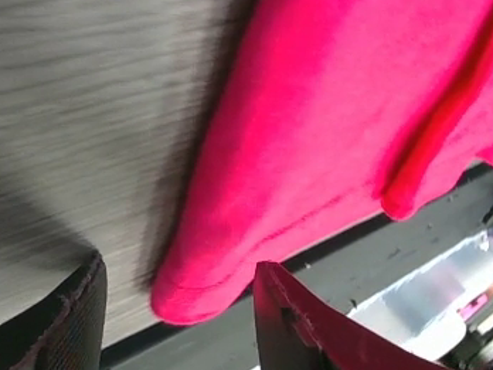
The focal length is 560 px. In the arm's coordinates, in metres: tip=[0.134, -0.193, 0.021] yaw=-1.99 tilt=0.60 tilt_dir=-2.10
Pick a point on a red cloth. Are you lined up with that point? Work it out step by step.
Red cloth: at (425, 31)
Spot straight below the gripper: (173, 253)
Gap right in the picture ≈ 0.073 m
Gap up in the picture ≈ 0.046 m
Picture right, in the arm's axes = (cos(yaw), sin(yaw)) = (cos(-1.99), sin(-1.99)) = (-0.407, -0.913)
Picture up, in the arm's axes = (-sin(yaw), cos(yaw)) = (0.913, -0.407)
Move = gap right × picture right + gap up × picture up = 0.073 × (-0.407, -0.913) + 0.046 × (0.913, -0.407) = (0.012, -0.085) m
Target = tip + move = (0.134, -0.193) + (0.012, -0.085) = (0.146, -0.278) m
Distance to move = √(0.012² + (-0.085)²) = 0.086 m
Lined up (within 0.02 m)? 0.086 ≥ 0.02, so no
